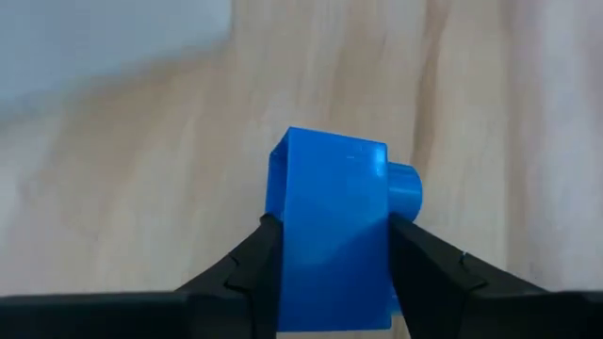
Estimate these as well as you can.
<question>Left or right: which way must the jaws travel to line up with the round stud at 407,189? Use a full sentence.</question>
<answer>In the photo, the round stud at 407,189 is found to the right of the gripper.</answer>
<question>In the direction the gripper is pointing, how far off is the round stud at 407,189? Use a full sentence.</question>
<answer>The fingertips would come level with the round stud at 407,189 after a forward move of 0.8 centimeters.</answer>
